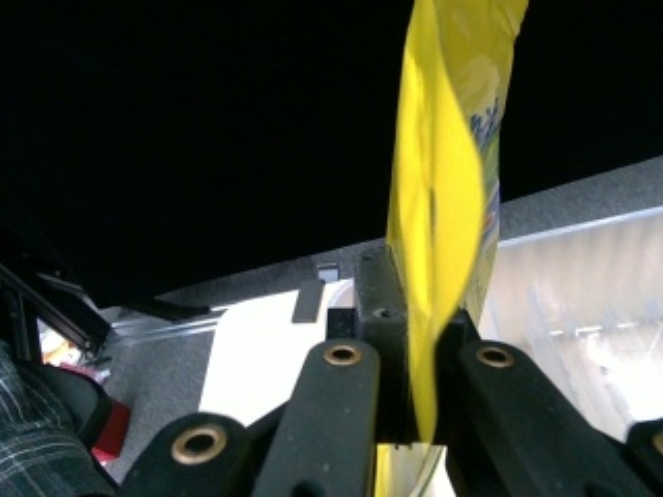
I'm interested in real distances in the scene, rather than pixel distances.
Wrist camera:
The segment joining the spot at (63,191) and the spot at (81,79) has a length of 0.284 m.
The distance between the lens and the spot at (81,50) is 0.838 m.
Depth-wise, the spot at (131,406) exceeds the spot at (614,75) by 0.345 m.
The spot at (81,50) lies at a distance from the spot at (286,206) of about 0.486 m.
For the spot at (81,79) versus the spot at (291,251), the deeper object is the spot at (291,251).
The direct distance between the spot at (614,75) and the spot at (291,251) works out to 0.773 m.
From the lens, the spot at (286,206) is about 1.030 m away.
